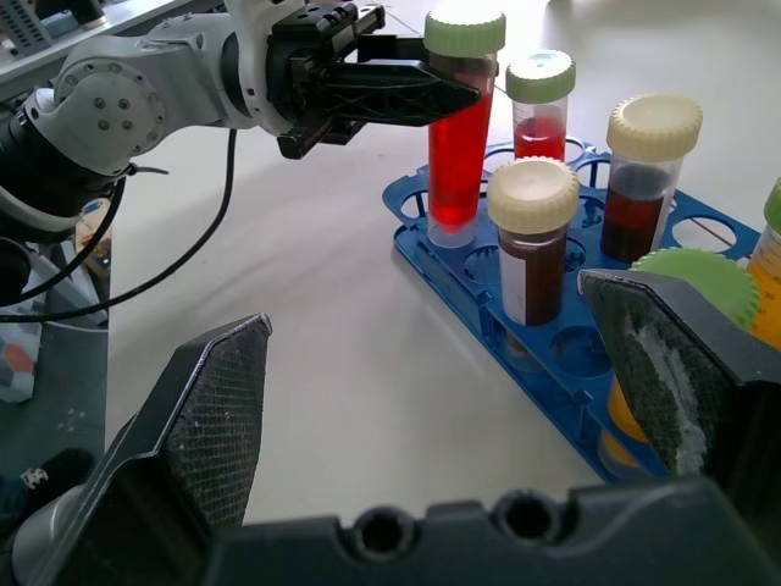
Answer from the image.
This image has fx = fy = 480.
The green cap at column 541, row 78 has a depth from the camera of two hundred twenty-two millimetres.
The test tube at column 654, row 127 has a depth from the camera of one hundred eighty-eight millimetres.
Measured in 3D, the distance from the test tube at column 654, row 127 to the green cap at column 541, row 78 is fifty-nine millimetres.
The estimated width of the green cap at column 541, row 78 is thirty-two millimetres.
